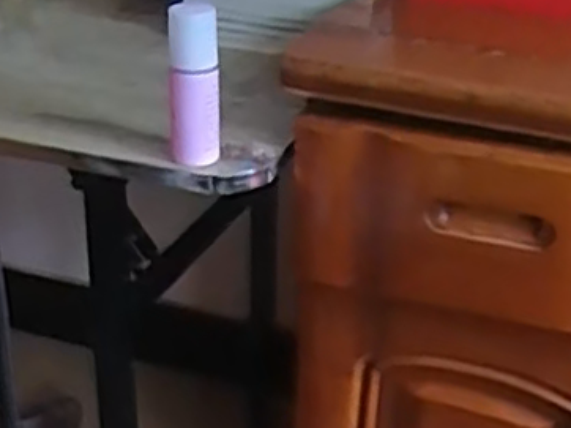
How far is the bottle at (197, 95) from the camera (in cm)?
74.2
